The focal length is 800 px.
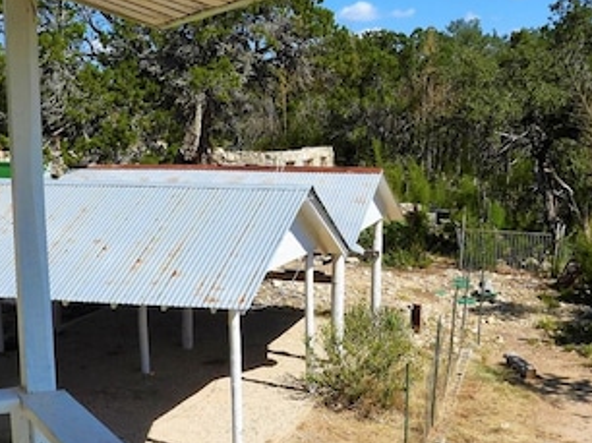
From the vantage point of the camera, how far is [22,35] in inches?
88.4

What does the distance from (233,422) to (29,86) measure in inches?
239

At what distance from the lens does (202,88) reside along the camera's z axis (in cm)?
1914

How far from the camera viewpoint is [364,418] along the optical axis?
9.24 metres

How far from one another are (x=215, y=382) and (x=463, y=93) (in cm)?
1633

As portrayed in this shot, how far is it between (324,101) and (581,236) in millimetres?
11998

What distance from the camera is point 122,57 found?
19.3 meters

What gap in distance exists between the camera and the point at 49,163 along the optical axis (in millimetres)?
17361

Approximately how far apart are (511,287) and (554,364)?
5.42m

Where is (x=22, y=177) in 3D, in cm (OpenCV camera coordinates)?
(-79, -13, 230)

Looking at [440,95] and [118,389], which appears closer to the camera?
[118,389]

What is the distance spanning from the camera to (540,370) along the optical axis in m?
11.6

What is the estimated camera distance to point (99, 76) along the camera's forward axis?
1792 cm

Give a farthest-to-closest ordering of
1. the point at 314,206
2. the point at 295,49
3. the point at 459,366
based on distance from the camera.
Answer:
1. the point at 295,49
2. the point at 459,366
3. the point at 314,206

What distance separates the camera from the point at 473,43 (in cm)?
3970

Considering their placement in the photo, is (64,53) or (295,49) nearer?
(64,53)

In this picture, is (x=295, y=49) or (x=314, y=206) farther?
(x=295, y=49)

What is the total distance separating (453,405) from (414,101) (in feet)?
55.3

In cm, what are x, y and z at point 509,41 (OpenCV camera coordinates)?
(904, -757, 3413)

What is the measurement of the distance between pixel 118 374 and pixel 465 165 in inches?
633

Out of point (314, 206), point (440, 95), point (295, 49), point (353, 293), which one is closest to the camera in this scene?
point (314, 206)

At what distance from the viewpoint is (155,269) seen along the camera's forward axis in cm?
836

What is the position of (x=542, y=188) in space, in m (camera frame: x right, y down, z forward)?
(6.16, -0.80, 19.95)
